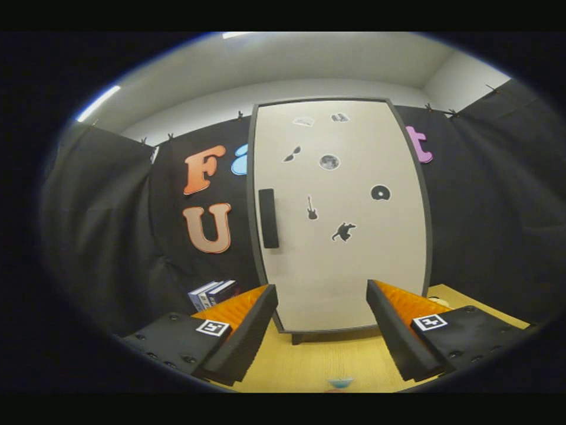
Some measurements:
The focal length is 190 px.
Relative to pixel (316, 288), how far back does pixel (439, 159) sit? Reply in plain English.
Pixel (439, 159) sits deeper in the scene than pixel (316, 288), by 347 mm.
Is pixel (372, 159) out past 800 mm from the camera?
No
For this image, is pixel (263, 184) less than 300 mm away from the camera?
No
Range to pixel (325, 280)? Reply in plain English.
The distance from the camera to pixel (325, 280) is 412 mm.
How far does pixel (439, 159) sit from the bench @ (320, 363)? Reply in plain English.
A string stretched from the bench @ (320, 363) to pixel (439, 159) would measure 1200 mm.
